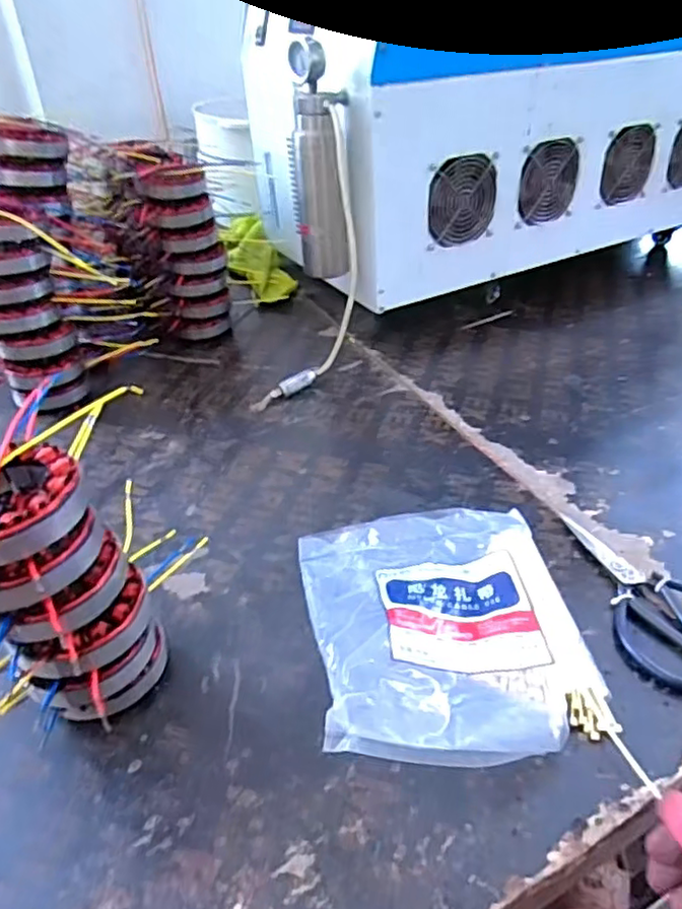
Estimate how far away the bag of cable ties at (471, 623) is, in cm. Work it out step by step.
Edge pixels: (313, 637), (583, 639)
Actual size ≈ 20.6 cm
Size in pixels = √((583 - 313)² + (639 - 637)²) = 270 px
Focal length ≈ 650 px
Distance from the camera = focal length · actual size / size in pixels = 650 · 20.6 / 270 = 49.6 cm
